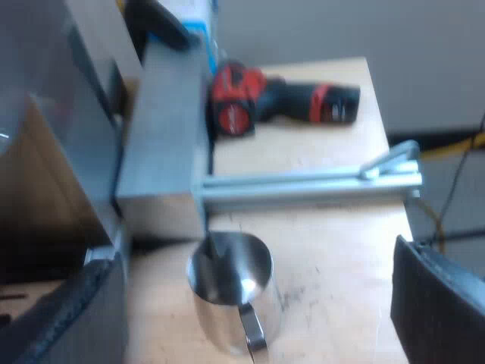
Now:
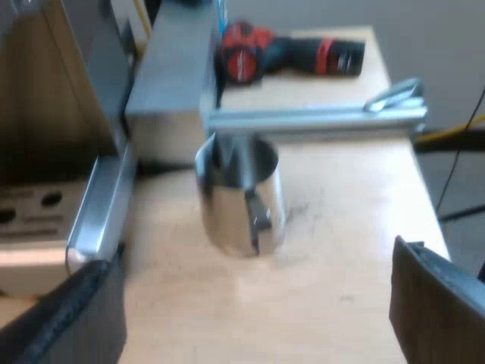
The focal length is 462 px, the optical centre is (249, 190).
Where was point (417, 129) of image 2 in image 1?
[413, 195]
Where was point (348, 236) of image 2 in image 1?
[345, 327]
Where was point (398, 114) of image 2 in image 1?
[393, 182]
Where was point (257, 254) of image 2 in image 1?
[253, 352]
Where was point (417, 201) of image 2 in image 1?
hidden
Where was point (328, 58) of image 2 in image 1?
[322, 108]
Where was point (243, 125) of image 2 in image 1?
[237, 195]
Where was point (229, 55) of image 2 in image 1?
[220, 108]
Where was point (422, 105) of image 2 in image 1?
[418, 170]
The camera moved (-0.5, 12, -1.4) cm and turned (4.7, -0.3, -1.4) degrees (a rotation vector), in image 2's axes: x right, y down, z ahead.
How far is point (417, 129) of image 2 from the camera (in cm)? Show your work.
Same point in image 1: (413, 195)
Lens distortion: small
Corrected for the turn = (413, 195) rotated by (-4.7, 0.3, 1.4) degrees = (416, 237)
Disparity in y = 237 − 129 = 108 px
Pixels from centre = 237 − 190 = 47 px
Depth = (focal length × move down − pixels from centre × move ahead) ÷ disparity = (462 × 12 − 47 × (-1.4)) ÷ 108 = (5544 − (-65.8)) ÷ 108 = 5609.8 ÷ 108 = 51.9 cm
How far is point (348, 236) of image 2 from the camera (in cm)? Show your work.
Same point in image 1: (345, 327)
Lens distortion: small
Corrected for the turn = (345, 327) rotated by (-4.7, 0.3, 1.4) degrees = (346, 372)
Disparity in y = 372 − 236 = 136 px
Pixels from centre = 372 − 190 = 182 px
Depth = (focal length × move down − pixels from centre × move ahead) ÷ disparity = (462 × 12 − 182 × (-1.4)) ÷ 136 = (5544 − (-254.8)) ÷ 136 = 5798.8 ÷ 136 = 42.6 cm
